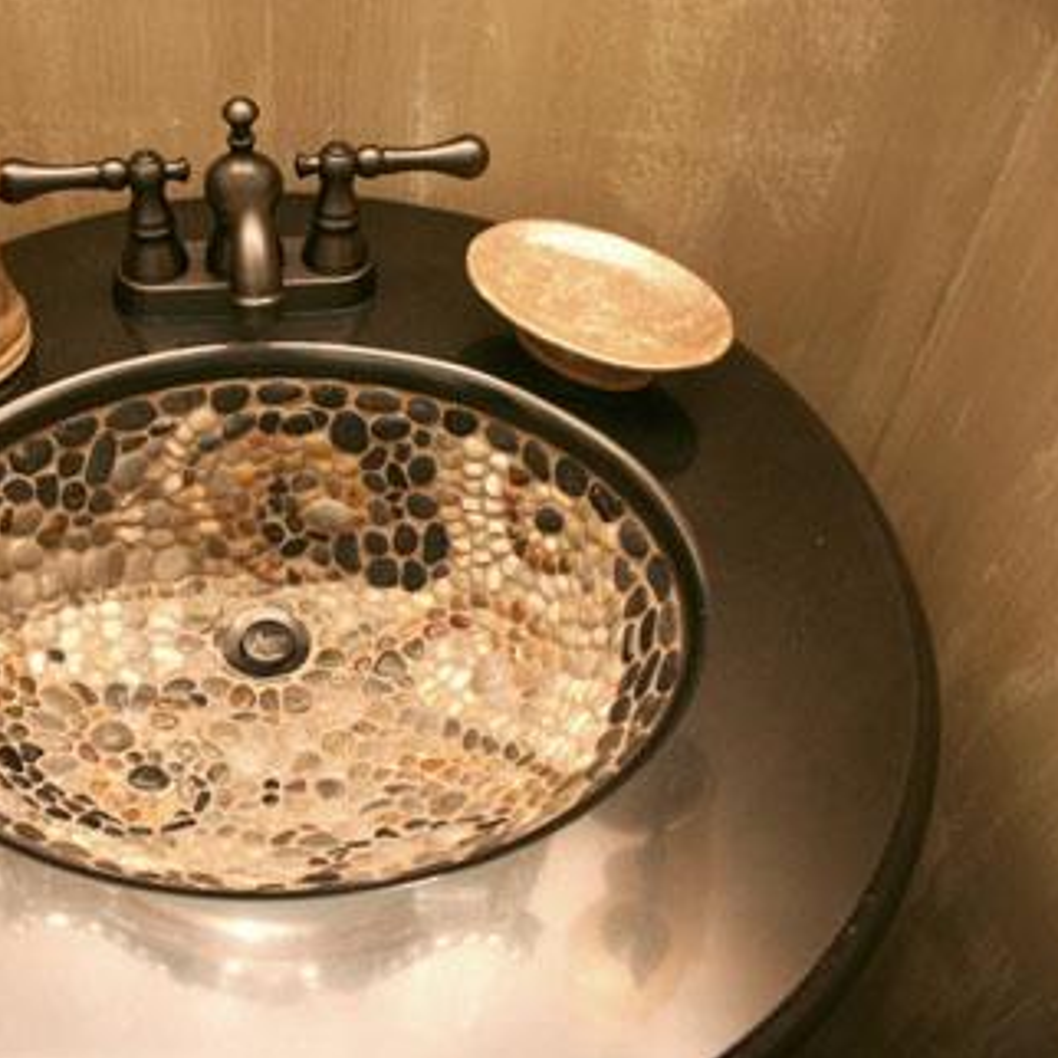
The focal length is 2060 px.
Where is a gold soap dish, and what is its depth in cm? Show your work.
Location: (599, 303)
Endpoints: (468, 254), (724, 349)
Size in pixels = √((724 − 468)² + (349 − 254)²) = 273 px
True size ≈ 14.8 cm
Depth = focal length × true size / size in pixels = 2060 × 14.8 / 273 = 111.7 cm
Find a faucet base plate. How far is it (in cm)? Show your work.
Location: (218, 290)
Endpoints: (116, 297), (376, 280)
Size in pixels = √((376 − 116)² + (297 − 280)²) = 261 px
True size ≈ 14.4 cm
Depth = focal length × true size / size in pixels = 2060 × 14.4 / 261 = 113.7 cm
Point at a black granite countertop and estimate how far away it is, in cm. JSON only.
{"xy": [307, 974], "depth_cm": 86.5}
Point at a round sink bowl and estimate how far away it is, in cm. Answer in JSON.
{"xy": [274, 622], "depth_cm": 117.1}
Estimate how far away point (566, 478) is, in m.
1.091
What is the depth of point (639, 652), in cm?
103.8
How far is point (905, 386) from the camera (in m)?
1.245
